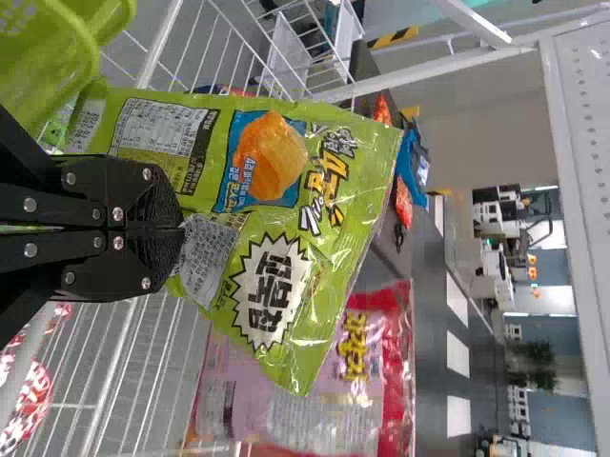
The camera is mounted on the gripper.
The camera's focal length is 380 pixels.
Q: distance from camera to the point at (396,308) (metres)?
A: 0.362 m
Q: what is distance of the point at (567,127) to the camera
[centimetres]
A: 38.5 cm
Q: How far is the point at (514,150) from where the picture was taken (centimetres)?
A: 198.7 cm
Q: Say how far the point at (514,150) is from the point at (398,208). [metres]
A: 0.909 m
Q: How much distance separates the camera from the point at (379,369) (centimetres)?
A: 33.7 cm
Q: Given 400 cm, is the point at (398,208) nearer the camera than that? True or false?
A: true
